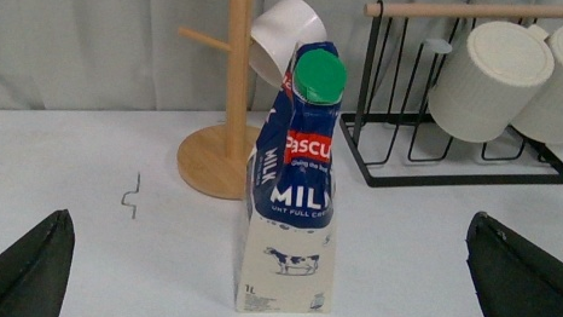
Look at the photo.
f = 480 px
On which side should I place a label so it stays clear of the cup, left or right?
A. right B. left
B. left
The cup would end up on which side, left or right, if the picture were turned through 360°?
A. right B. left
A. right
